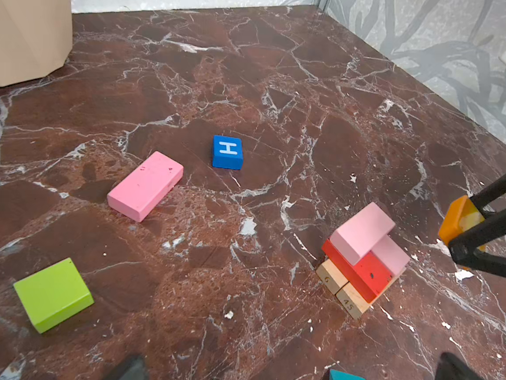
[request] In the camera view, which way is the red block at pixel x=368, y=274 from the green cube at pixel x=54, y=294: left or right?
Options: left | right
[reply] right
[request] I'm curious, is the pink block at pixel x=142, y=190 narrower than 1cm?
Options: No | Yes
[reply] No
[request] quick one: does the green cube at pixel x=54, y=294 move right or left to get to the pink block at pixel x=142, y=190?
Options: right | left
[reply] right
